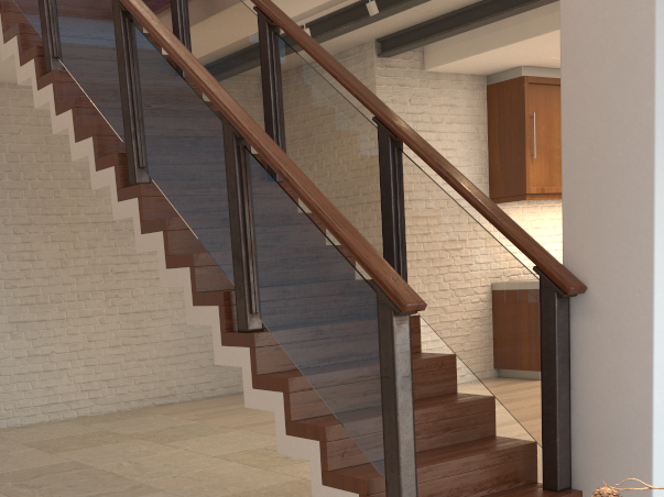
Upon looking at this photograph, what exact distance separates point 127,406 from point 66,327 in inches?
36.6

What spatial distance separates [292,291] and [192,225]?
2.94 feet

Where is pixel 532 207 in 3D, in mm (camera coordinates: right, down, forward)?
(1952, -375, 9809)

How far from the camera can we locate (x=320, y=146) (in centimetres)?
545

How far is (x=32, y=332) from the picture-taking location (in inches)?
325

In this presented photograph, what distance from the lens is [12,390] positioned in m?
8.10

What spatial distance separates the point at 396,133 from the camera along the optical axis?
16.0 feet

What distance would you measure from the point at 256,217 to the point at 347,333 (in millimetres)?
793

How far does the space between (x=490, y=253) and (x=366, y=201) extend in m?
0.92

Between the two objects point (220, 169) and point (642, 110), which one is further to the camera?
point (220, 169)

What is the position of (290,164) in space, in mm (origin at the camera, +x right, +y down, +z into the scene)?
(-177, -340, 4162)

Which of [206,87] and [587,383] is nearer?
[587,383]

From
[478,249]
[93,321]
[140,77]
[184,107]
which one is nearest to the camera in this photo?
[478,249]

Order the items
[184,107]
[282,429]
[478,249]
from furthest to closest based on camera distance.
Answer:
[184,107]
[478,249]
[282,429]

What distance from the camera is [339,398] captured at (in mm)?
3918

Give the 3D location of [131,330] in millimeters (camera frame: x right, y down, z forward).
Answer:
(-1844, 737, 8818)

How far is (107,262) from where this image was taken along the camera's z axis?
873 centimetres

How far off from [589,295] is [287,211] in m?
1.30

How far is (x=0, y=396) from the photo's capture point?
26.4 ft

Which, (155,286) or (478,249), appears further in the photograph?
(155,286)

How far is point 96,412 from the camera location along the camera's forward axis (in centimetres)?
855

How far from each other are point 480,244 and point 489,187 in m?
5.03

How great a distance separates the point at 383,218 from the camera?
4991 mm
